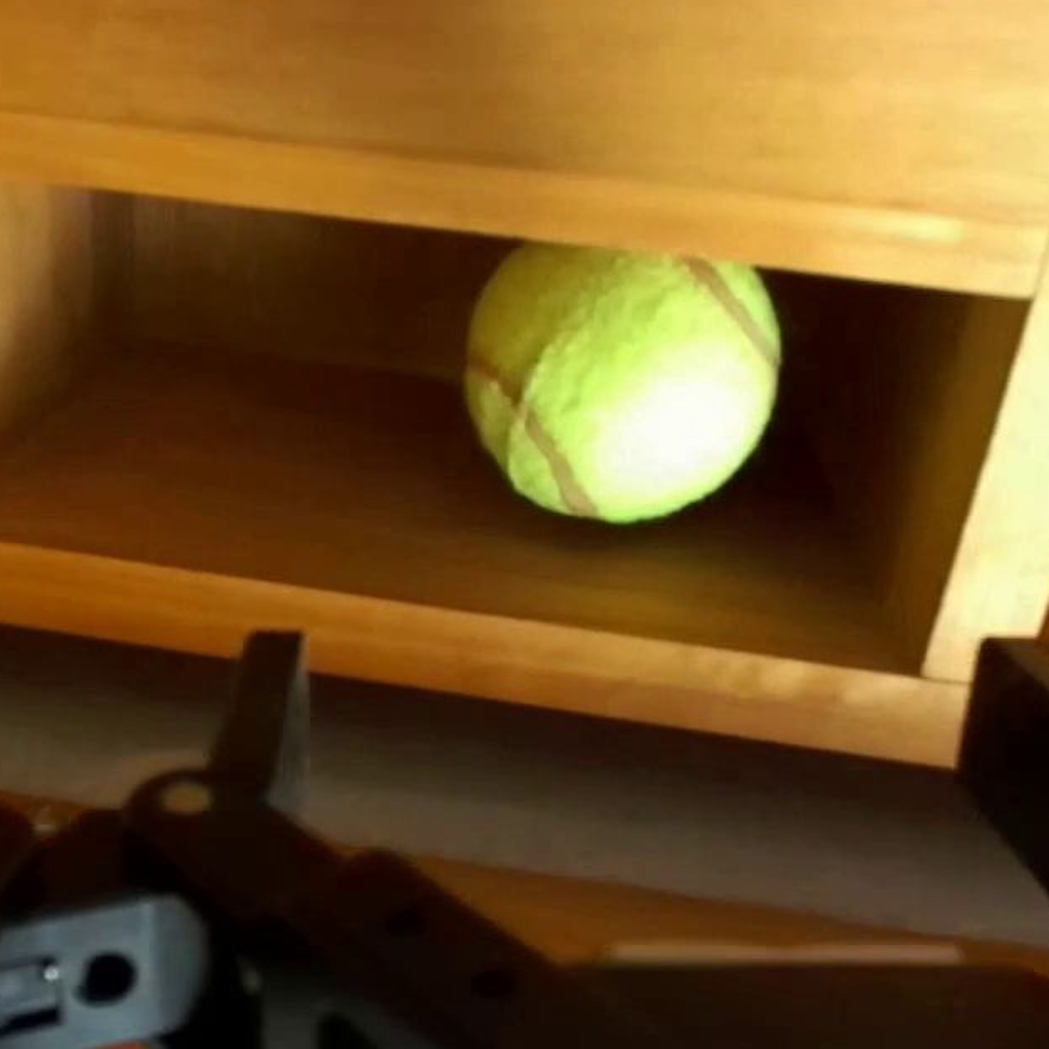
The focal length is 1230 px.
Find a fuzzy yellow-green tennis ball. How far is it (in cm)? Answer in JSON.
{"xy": [625, 339], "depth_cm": 23.3}
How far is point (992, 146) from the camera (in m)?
0.182
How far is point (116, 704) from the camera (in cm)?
27.9
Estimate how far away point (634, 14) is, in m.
0.179
